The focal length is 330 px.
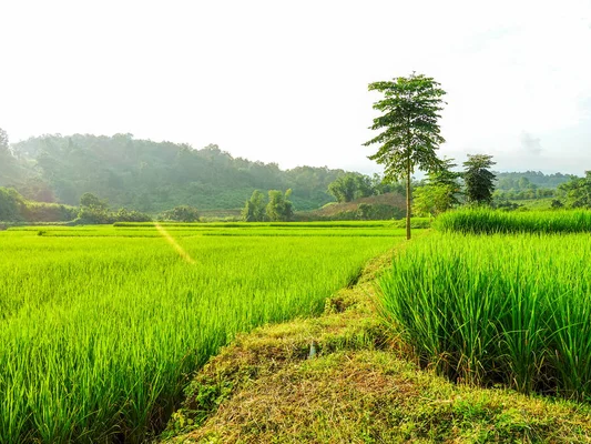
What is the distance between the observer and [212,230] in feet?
74.2

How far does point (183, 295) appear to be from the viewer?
4.58m

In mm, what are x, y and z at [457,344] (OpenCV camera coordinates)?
(1142, 863, 2264)

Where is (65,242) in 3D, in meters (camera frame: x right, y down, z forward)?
(-9.40, 0.85, 13.87)

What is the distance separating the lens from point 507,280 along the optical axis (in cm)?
234

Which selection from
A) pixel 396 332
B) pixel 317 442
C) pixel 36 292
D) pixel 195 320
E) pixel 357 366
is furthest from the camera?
pixel 36 292

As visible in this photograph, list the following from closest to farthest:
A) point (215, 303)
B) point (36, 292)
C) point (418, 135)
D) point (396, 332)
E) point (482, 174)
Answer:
point (396, 332), point (215, 303), point (36, 292), point (418, 135), point (482, 174)

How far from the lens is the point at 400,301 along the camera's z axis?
105 inches

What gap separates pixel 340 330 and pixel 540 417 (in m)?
1.52

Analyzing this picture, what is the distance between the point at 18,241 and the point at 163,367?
16.1 meters

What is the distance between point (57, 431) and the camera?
1.81 metres

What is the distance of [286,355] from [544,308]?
178 cm

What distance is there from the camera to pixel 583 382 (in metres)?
1.88

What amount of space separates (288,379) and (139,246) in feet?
35.0

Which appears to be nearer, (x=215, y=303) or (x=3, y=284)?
(x=215, y=303)

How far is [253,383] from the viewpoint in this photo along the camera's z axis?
220 centimetres

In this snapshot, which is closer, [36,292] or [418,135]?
[36,292]

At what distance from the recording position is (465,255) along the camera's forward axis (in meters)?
3.15

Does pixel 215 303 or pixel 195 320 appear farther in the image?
pixel 215 303

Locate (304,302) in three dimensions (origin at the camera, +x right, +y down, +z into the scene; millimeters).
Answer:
(122, 1047, 4264)

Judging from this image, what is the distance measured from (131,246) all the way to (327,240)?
7.26 m

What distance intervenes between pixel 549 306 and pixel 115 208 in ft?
282

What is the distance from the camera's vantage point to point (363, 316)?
3.23 m
